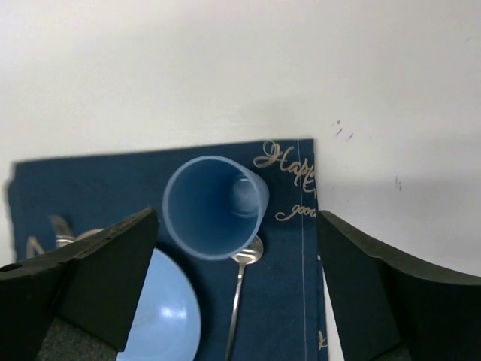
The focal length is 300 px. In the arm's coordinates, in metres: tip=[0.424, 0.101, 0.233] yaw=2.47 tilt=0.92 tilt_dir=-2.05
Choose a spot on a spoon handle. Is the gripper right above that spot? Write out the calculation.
Spoon handle: pixel (241, 265)
Going straight down, the gripper lands at: (287, 198)
Gap right in the image ~ -0.057 m
Gap up in the image ~ -0.084 m
Image right, in the arm's axes = (cos(yaw), sin(yaw)) = (cos(2.47), sin(2.47)) = (-0.783, 0.622)
Image up, in the arm's axes = (-sin(yaw), cos(yaw)) = (-0.622, -0.783)
Move = gap right * image right + gap up * image up = -0.057 * (-0.783, 0.622) + (-0.084) * (-0.622, -0.783) = (0.097, 0.030) m
Target = tip + move = (0.424, 0.101) + (0.097, 0.030) = (0.521, 0.131) m
Distance to move = sqrt(0.097**2 + 0.030**2) = 0.102 m
Lined up (within 0.02 m)? 0.102 >= 0.02, so no
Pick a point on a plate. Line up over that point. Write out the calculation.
Plate: pixel (164, 334)
Going straight down, the gripper lands at: (287, 198)
Gap right in the image ~ -0.165 m
Gap up in the image ~ -0.185 m
Image right, in the arm's axes = (cos(yaw), sin(yaw)) = (cos(2.47), sin(2.47)) = (-0.783, 0.622)
Image up, in the arm's axes = (-sin(yaw), cos(yaw)) = (-0.622, -0.783)
Move = gap right * image right + gap up * image up = -0.165 * (-0.783, 0.622) + (-0.185) * (-0.622, -0.783) = (0.244, 0.042) m
Target = tip + move = (0.424, 0.101) + (0.244, 0.042) = (0.668, 0.143) m
Distance to move = sqrt(0.244**2 + 0.042**2) = 0.248 m
Lined up already (within 0.02 m)? 0.248 >= 0.02, so no
